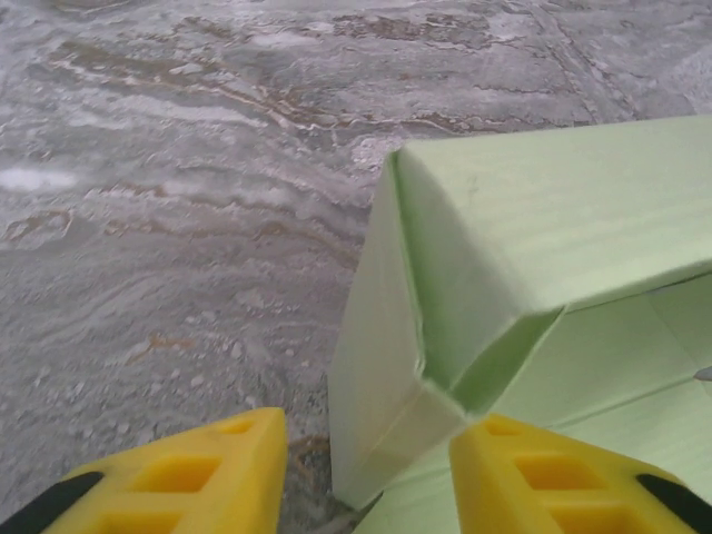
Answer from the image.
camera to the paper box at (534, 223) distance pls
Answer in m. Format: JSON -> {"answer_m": 0.059}
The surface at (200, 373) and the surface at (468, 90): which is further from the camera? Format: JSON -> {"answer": "surface at (468, 90)"}
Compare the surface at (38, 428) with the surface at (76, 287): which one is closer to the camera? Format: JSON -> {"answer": "surface at (38, 428)"}
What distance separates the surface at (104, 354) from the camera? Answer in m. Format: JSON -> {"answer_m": 0.143}
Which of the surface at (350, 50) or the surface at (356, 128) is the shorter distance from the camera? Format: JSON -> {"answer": "surface at (356, 128)"}
